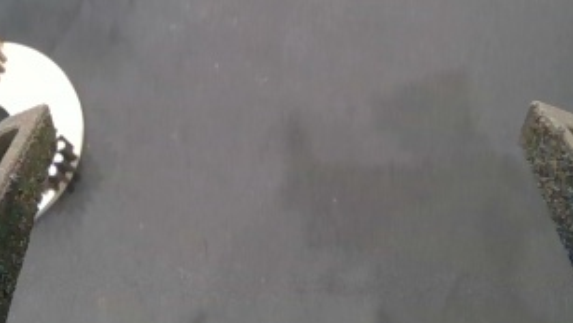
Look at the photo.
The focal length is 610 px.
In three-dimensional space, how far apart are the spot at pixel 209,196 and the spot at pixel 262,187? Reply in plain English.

approx 33 mm

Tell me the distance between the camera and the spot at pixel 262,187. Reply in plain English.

About 380 mm.

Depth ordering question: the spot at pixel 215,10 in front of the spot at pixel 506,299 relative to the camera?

no

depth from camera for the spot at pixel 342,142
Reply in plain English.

Roughly 388 mm from the viewpoint.

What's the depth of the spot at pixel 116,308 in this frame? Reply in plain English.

358 mm from the camera.

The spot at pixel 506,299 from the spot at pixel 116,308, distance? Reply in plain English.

Straight line: 227 mm.

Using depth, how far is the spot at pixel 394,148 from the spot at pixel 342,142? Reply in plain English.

They're about 32 mm apart.

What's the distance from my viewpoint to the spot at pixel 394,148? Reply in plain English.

Approximately 387 mm.

